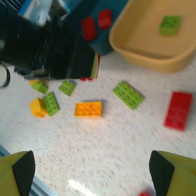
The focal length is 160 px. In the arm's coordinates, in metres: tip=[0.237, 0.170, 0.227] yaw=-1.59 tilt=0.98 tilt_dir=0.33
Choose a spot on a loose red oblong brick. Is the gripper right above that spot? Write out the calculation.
Loose red oblong brick: pixel (178, 110)
Spot straight below the gripper: (151, 167)
Gap right in the picture ≈ 0.060 m
Gap up in the picture ≈ 0.085 m
Picture right, in the arm's axes = (cos(yaw), sin(yaw)) = (cos(-1.59), sin(-1.59)) = (-0.019, -1.000)
Picture up, in the arm's axes = (-sin(yaw), cos(yaw)) = (1.000, -0.019)
Move = gap right × picture right + gap up × picture up = 0.060 × (-0.019, -1.000) + 0.085 × (1.000, -0.019) = (0.084, -0.062) m
Goal = tip + move = (0.237, 0.170) + (0.084, -0.062) = (0.321, 0.108) m
Length of the move = √(0.084² + (-0.062)²) = 0.104 m
Lined up (within 0.02 m)? 0.104 ≥ 0.02, so no
